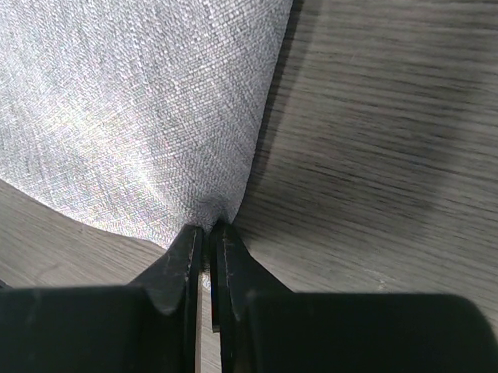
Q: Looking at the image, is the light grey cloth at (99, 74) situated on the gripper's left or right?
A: left
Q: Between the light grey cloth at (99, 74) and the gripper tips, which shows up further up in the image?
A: the light grey cloth at (99, 74)
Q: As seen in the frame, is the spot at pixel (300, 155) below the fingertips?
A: no
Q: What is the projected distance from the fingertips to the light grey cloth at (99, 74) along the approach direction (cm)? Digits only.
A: 3.7
